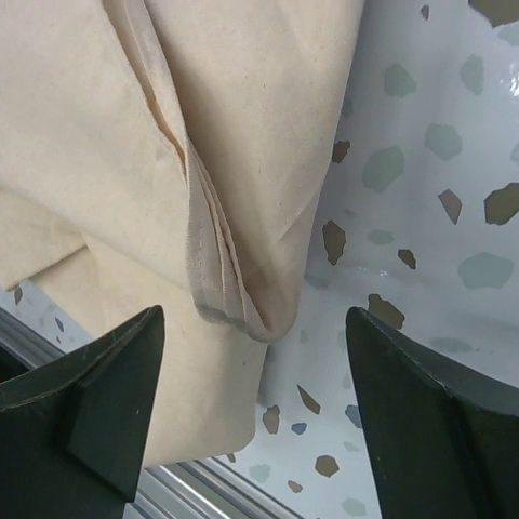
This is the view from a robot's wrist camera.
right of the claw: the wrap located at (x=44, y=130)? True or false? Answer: False.
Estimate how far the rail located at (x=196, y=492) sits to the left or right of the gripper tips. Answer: 4.4 cm left.
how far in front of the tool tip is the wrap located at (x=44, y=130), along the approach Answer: 9.7 cm.
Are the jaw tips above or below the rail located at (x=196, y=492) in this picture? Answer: Above.
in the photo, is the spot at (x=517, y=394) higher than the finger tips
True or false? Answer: False.
